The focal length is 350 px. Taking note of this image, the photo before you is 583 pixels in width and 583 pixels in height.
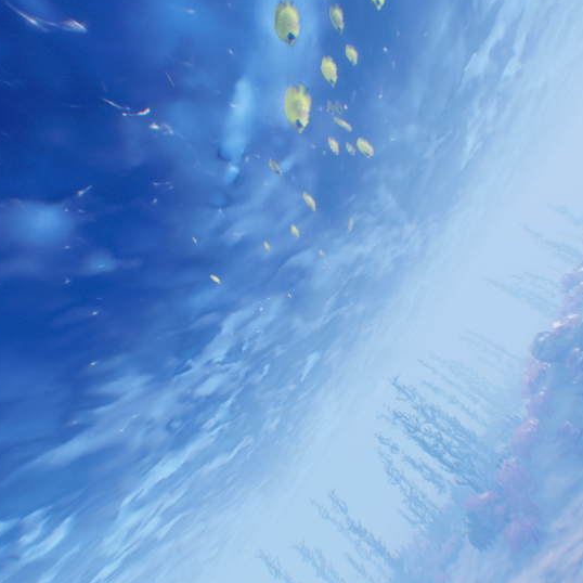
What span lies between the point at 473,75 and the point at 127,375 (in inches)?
744

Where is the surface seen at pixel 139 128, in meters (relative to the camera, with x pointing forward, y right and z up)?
(6.61, -2.76, 2.98)

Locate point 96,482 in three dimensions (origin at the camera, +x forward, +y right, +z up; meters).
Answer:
(12.17, -6.60, -6.55)

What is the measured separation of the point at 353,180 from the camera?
13.3 m

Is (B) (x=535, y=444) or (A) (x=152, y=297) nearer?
(A) (x=152, y=297)

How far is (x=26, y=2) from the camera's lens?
4.76 meters

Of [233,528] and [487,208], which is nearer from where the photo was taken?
[233,528]

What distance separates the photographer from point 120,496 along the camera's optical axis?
549 inches

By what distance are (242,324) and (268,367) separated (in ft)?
16.7

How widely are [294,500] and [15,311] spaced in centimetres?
6543

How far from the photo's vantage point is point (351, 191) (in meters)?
13.6

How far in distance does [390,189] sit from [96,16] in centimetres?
1326

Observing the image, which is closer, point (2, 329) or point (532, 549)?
point (2, 329)

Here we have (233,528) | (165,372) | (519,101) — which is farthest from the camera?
(233,528)

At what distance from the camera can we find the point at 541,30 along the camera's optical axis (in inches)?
750

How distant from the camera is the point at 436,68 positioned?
1305 centimetres

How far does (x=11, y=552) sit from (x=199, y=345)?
26.8 ft

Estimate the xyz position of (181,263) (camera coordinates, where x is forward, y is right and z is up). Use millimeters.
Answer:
(9267, -2837, 708)

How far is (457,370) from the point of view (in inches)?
1328

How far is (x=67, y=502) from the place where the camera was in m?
11.6

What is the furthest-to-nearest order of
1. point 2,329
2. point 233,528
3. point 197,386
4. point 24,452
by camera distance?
1. point 233,528
2. point 197,386
3. point 24,452
4. point 2,329

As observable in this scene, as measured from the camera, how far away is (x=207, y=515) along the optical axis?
81.1ft

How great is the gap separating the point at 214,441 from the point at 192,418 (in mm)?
3937
